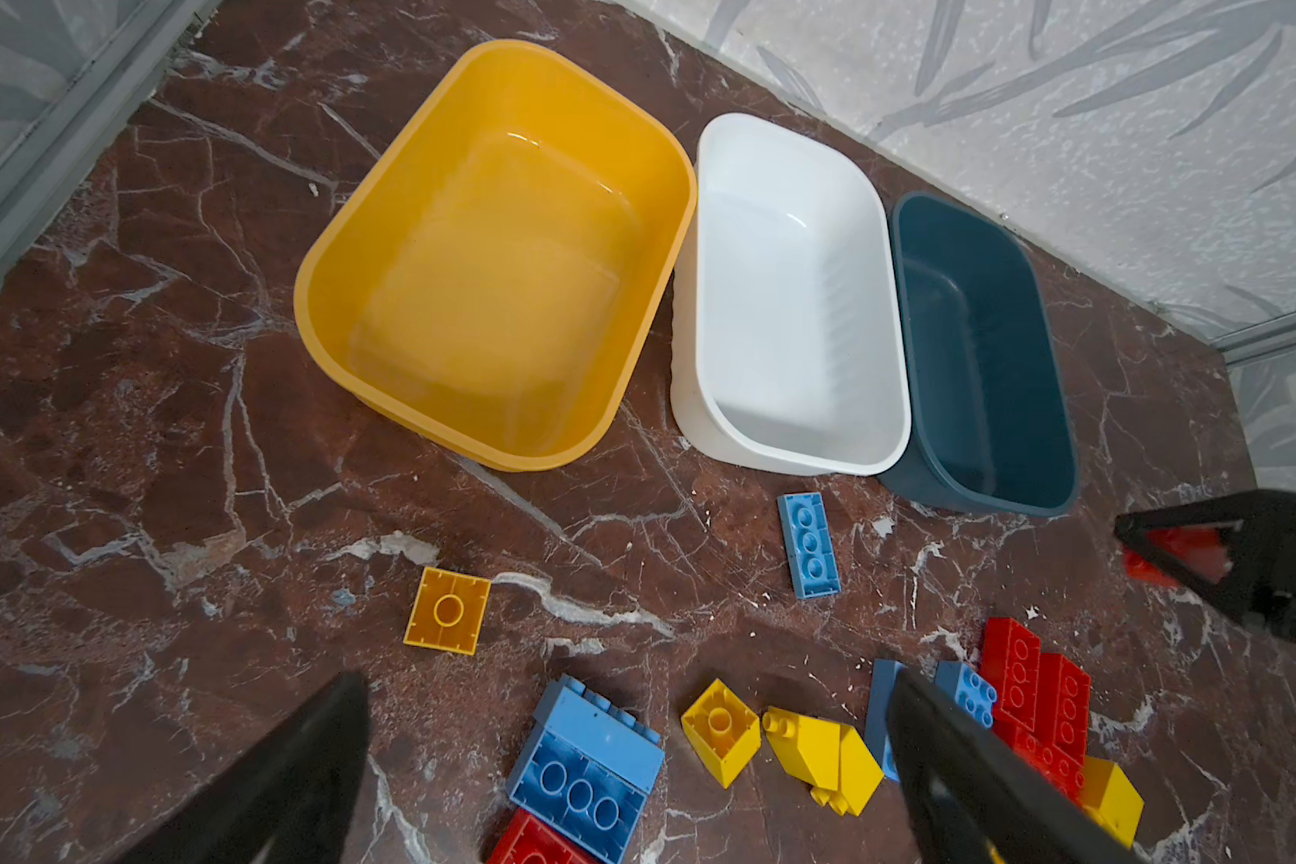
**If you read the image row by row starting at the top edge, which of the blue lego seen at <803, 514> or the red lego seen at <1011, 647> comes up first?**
the blue lego

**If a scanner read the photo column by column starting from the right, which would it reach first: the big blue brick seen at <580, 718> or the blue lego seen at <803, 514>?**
the blue lego

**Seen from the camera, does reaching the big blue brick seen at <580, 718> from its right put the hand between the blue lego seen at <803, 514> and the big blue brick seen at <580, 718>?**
yes

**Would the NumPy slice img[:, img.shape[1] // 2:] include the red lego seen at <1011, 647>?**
yes

